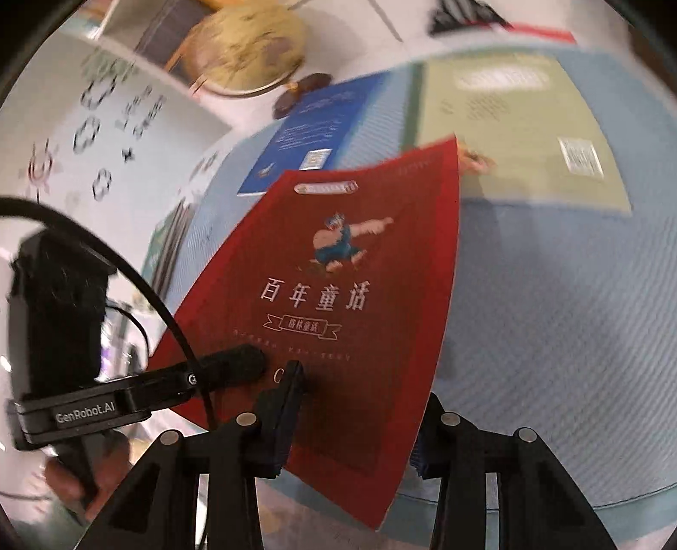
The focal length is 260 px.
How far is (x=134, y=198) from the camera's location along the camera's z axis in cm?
121.2

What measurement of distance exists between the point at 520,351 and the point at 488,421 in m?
0.043

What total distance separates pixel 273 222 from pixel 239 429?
0.180 m

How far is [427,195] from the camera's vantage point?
0.542ft

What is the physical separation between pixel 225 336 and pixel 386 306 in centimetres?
10.3

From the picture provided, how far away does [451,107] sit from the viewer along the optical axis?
0.674ft

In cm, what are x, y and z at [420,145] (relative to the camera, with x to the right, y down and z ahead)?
(7.3, -11.8, 21.1)

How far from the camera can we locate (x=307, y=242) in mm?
199

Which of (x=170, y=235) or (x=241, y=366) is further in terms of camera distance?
(x=170, y=235)

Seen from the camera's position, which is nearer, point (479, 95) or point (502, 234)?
point (502, 234)

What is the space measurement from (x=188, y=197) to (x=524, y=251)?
28.83 inches

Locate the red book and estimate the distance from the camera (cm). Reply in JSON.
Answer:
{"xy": [340, 297], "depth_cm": 15.4}

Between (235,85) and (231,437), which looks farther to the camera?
(235,85)

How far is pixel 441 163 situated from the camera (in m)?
0.171

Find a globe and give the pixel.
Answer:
(250, 43)

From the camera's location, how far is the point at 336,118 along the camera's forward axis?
0.983ft

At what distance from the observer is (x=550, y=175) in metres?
0.134

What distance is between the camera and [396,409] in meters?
0.097

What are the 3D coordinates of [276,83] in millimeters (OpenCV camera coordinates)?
(-114, -362, 391)
